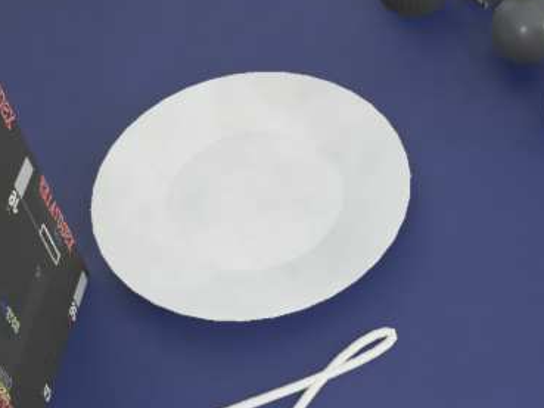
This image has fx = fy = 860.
Report the depth value at the ball located at [527, 28]. Answer: ~60.8 cm
the surface at [14, 380] further than 96 cm from cam Answer: No
The ball located at [527, 28] from the surface at [401, 217], distance? Answer: ~18.0 cm
Given the surface at [12, 349] and the surface at [285, 215], return the one closer to the camera. Answer: The surface at [12, 349]
From the camera, how far is the surface at [401, 217]? Answer: ~54.9 cm
From the surface at [471, 177], how far is the surface at [379, 120]? Answer: ~7.6 cm
Camera distance of the surface at [471, 177]? Answer: ~58.7 cm
